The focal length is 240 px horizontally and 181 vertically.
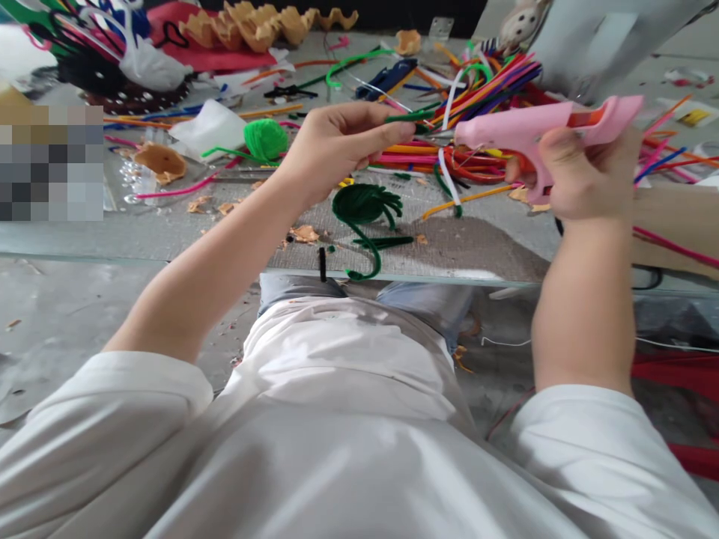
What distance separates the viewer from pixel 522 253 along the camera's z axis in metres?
0.291

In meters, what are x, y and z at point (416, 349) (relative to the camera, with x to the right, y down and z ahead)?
(0.089, 0.166, 0.371)

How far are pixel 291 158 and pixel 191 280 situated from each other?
16.1 centimetres

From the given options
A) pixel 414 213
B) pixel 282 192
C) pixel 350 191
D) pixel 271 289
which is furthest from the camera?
pixel 271 289

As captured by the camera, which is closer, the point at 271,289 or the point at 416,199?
the point at 416,199

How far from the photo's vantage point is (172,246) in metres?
0.267

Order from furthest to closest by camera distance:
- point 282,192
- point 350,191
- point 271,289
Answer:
point 271,289 > point 350,191 > point 282,192

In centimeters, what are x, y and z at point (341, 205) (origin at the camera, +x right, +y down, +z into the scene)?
(-1.9, -8.9, 24.6)

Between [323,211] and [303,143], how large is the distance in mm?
114

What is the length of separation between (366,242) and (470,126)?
0.497 feet

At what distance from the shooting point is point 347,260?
27.0 cm

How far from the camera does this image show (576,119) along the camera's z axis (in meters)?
0.162

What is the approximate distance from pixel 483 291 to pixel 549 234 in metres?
1.044

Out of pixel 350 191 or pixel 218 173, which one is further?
pixel 218 173

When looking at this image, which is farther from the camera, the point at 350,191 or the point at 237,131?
the point at 237,131

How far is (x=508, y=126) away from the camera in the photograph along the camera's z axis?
6.85 inches

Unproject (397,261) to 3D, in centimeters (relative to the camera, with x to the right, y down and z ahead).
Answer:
(4.4, -1.3, 27.3)

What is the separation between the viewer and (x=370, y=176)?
335mm

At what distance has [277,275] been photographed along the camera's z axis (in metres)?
0.526

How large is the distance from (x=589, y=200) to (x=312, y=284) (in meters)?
0.462

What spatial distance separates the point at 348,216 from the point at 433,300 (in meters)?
0.352

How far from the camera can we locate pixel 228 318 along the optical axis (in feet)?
3.571

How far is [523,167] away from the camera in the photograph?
8.34 inches
